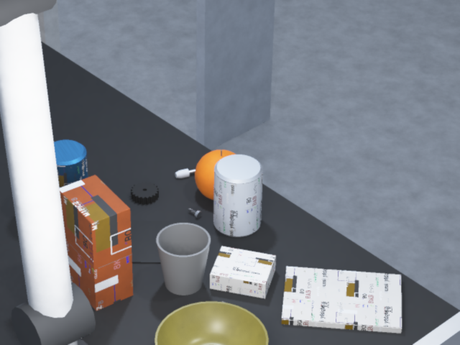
Width of the gear at (144, 192) please. In cm, please. Digits only. 4
How long is the cup at (183, 256) in reality, in cm? Digits only. 10
Width of the cup at (183, 256) please. In cm, please. Digits only. 7
Distance of the gear at (144, 192) from the lens, in cm? Digits only. 212
Give me the longest visible dimension of the book at (342, 300). In cm, please. Digits only. 17
If I drew a straight line from the book at (342, 300) to the cup at (183, 256), how long would it be, in cm? Digits only. 24
If I'm looking through this camera, how far away is the book at (342, 300), in cm? Digits only. 192
